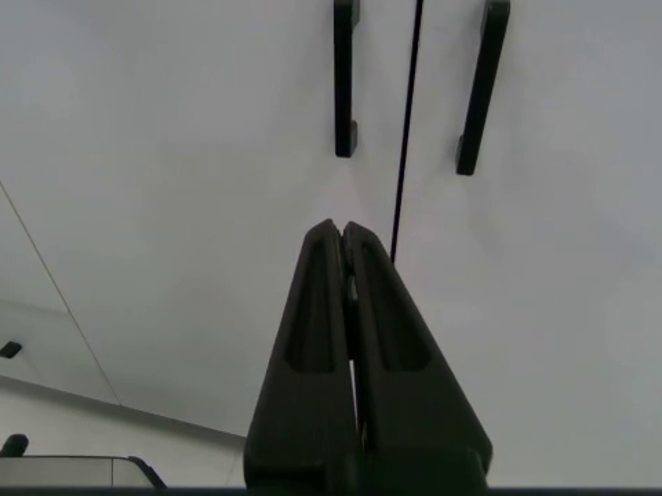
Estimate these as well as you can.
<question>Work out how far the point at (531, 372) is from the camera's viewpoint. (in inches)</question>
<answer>About 15.2 in.</answer>
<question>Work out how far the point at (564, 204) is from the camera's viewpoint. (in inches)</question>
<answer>About 11.2 in.</answer>
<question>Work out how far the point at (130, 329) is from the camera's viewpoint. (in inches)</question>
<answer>About 20.8 in.</answer>
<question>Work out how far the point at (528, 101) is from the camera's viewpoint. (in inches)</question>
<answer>About 9.9 in.</answer>
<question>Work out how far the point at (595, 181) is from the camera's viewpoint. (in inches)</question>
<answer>About 10.7 in.</answer>
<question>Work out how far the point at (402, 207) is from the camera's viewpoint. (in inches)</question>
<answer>About 12.5 in.</answer>
